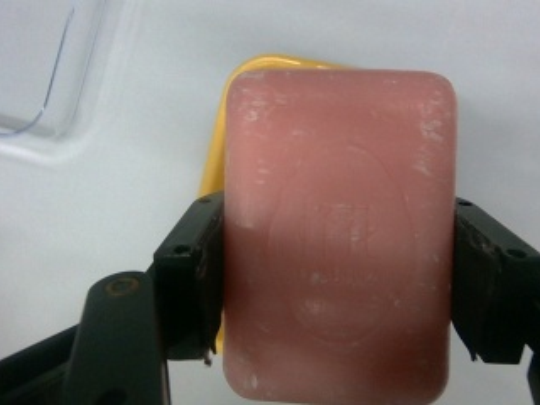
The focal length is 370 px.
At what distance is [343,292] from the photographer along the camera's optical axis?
70 millimetres

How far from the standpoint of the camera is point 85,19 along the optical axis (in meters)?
0.215

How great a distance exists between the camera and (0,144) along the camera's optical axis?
0.729 feet

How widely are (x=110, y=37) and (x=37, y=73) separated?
4.8 centimetres

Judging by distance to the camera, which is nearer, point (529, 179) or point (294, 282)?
point (294, 282)

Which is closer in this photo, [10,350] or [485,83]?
[485,83]

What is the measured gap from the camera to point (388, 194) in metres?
0.068

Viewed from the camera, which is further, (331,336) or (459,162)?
(459,162)

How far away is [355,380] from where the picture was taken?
0.070 m

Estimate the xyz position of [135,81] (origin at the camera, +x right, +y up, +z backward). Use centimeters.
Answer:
(-7.4, 6.7, -20.9)

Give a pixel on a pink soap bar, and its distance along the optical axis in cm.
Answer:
(340, 169), 6.9 cm

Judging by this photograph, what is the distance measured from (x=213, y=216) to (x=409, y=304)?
0.141 feet

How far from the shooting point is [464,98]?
176 mm

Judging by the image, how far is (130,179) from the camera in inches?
8.15

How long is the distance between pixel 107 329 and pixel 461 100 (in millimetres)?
184

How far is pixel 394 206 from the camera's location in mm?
68

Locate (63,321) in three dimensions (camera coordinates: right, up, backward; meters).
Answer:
(-0.115, -0.067, -0.211)

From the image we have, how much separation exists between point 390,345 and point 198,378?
0.155 meters
